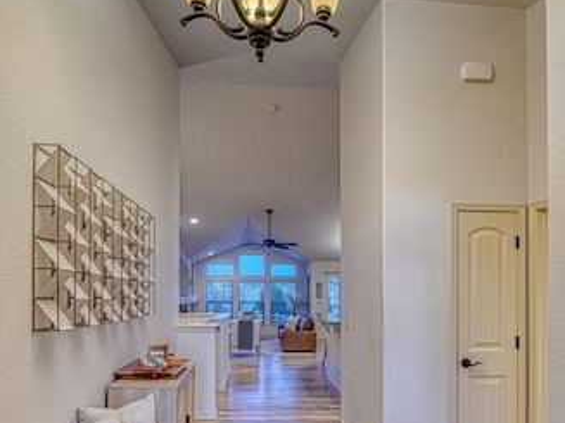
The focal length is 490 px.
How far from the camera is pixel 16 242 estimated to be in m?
1.98

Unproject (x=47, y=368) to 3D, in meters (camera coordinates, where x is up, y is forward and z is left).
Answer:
(-0.71, 2.20, 1.04)

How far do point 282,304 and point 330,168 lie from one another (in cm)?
874

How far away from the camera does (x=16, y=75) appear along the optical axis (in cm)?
202

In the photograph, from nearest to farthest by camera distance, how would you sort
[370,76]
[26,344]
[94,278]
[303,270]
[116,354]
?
[26,344], [94,278], [116,354], [370,76], [303,270]

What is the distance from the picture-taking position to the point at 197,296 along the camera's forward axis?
1540 cm

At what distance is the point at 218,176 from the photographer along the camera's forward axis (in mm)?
8360

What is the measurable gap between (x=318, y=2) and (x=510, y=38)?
2300 millimetres

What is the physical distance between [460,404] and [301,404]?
2.82 m

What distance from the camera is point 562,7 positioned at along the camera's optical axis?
4.52 ft

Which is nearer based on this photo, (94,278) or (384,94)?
(94,278)

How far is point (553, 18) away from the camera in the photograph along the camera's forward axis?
1420 millimetres

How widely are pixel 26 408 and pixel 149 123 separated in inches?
98.8

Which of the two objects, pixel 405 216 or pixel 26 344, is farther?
pixel 405 216

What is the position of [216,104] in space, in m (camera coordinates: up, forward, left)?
(1.35, 6.39, 0.83)

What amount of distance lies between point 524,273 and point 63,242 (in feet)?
10.3

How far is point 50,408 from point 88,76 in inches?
67.1

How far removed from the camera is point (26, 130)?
209cm

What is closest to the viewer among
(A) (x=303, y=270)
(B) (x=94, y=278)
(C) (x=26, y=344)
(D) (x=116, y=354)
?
(C) (x=26, y=344)

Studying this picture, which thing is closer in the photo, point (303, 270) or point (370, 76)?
point (370, 76)

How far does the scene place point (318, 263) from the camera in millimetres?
14768

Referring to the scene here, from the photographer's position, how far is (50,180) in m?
2.21

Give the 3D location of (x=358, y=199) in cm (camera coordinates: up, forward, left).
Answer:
(10, 428, -67)
